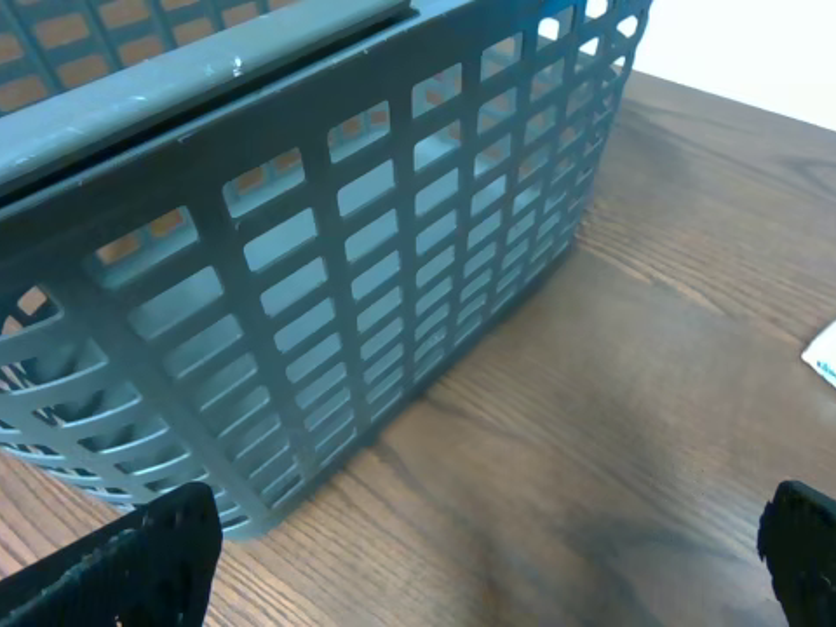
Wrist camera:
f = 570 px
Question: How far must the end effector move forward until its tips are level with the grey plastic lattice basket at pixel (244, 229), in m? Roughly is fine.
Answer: 0.09 m

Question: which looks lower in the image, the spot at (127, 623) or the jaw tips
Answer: the spot at (127, 623)

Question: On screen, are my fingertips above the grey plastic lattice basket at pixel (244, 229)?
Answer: no

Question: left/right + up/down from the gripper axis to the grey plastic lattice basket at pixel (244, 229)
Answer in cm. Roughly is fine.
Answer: 7 cm left, then 2 cm up

